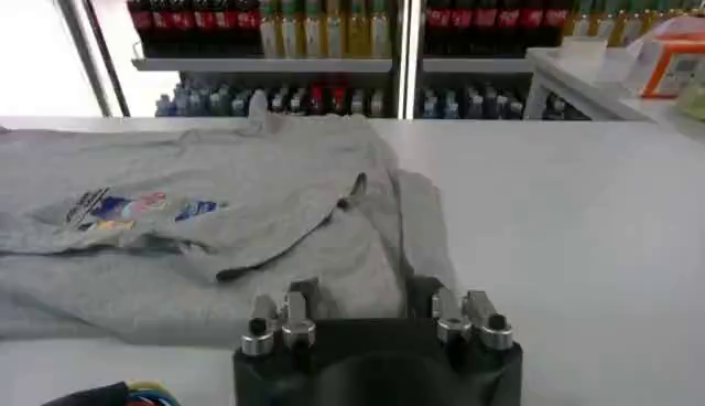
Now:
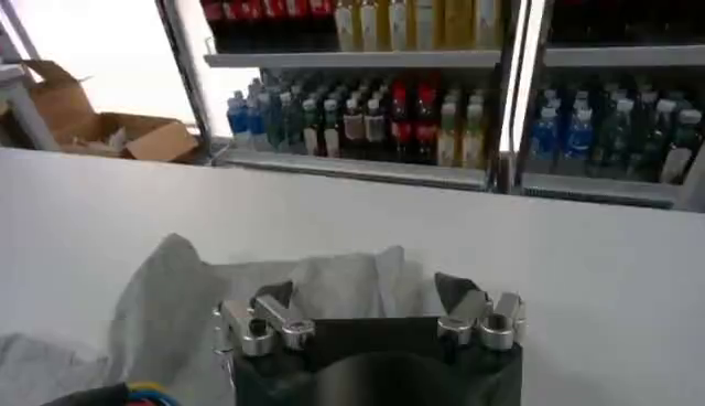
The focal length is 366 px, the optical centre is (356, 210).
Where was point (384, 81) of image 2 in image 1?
[301, 85]
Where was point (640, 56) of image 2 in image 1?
[482, 65]
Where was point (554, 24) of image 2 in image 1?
[427, 42]
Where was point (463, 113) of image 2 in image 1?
[367, 108]
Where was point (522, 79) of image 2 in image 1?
[409, 82]
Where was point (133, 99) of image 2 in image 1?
[19, 109]
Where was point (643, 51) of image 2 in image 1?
[483, 61]
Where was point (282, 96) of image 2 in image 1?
[211, 97]
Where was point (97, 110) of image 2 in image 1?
out of view
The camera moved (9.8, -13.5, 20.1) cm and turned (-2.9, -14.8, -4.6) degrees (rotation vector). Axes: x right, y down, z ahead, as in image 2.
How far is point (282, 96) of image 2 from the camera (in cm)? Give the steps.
In image 1: (211, 97)
Lens distortion: small
With the camera's turn undone = (211, 97) rotated by (2.9, 14.8, 4.6) degrees = (320, 77)
Parallax in x = 320 − 282 = 38 px
Pixels from centre = 320 − 356 = -36 px
Depth = (focal length × move right − pixels from centre × move ahead) / parallax = (366 × 9.8 − (-36) × 20.1) / 38 = (3586.8 − (-723.6)) / 38 = 4310.4 / 38 = 113.4 cm
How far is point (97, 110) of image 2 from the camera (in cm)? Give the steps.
In image 1: out of view, so can't triangulate
Depth by eye ≈ 240.4 cm
